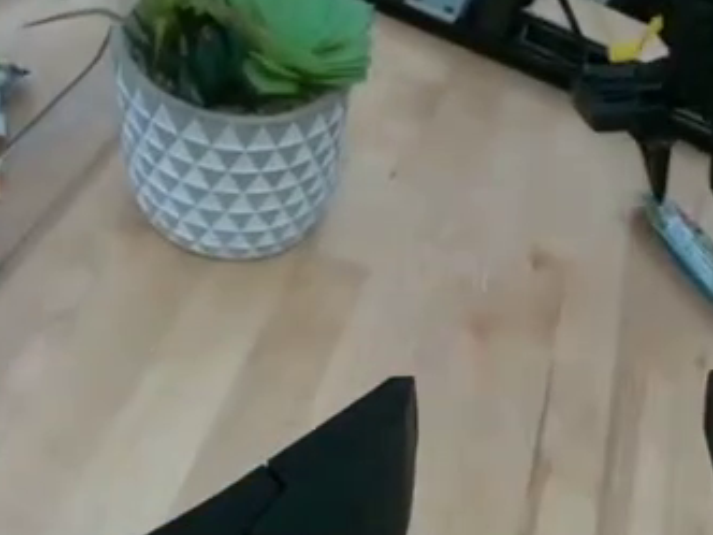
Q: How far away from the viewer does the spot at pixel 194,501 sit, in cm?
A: 39.2 cm
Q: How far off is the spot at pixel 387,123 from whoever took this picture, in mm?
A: 588 mm
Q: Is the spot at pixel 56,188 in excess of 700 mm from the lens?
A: No
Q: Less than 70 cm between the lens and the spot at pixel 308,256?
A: Yes
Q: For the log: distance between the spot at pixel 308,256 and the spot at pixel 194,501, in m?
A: 0.176 m
